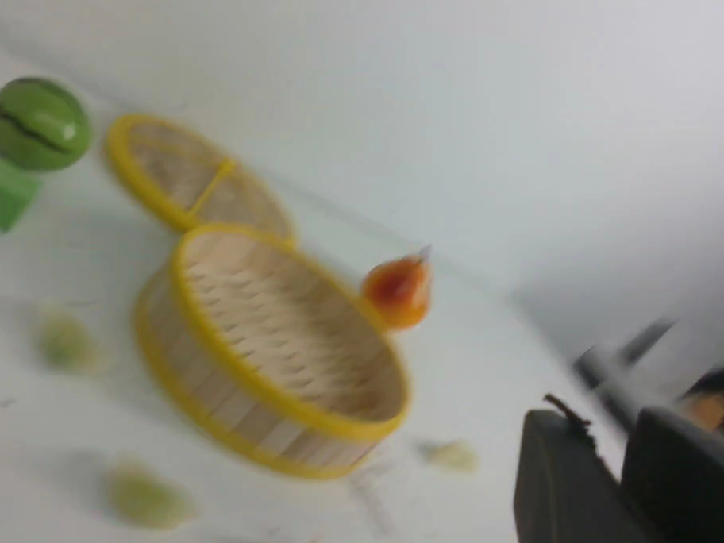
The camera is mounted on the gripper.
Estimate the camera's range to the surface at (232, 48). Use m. 0.802
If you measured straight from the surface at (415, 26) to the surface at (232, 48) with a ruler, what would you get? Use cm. 21.5
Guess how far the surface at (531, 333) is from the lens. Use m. 1.172
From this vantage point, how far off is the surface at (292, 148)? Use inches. 36.2
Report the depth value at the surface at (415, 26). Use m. 0.846
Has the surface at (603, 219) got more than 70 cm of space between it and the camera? Yes
